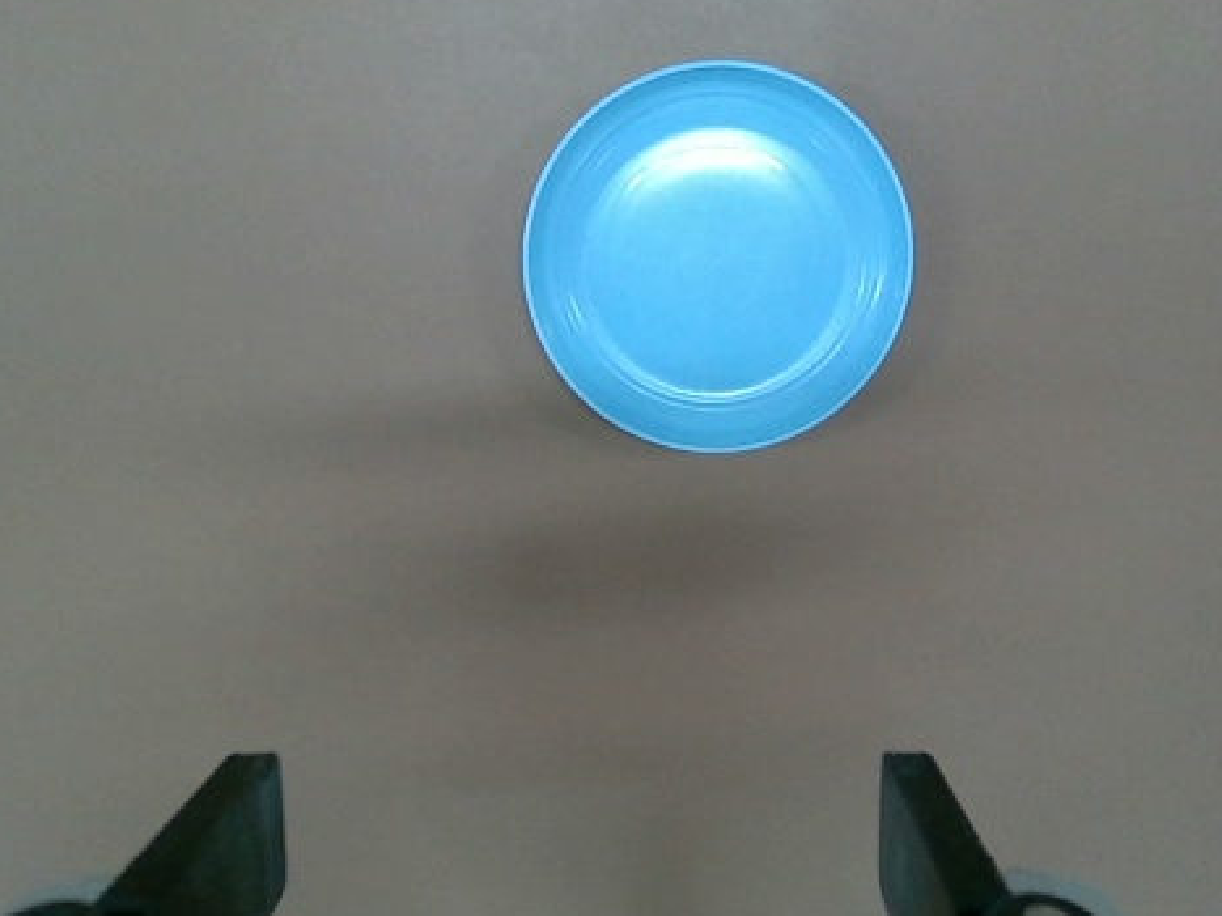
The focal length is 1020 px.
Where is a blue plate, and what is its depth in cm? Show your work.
Position in the image: (720, 236)
Opposite edges: (532, 319), (900, 196)
Size in pixels = sqrt((900 - 532)^2 + (319 - 196)^2) = 388 px
Physical size: about 19.6 cm
Depth = focal length * physical size / size in pixels = 1020 * 19.6 / 388 = 51.5 cm
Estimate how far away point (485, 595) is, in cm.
56.6
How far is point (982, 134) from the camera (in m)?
0.526
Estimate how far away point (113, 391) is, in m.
0.540
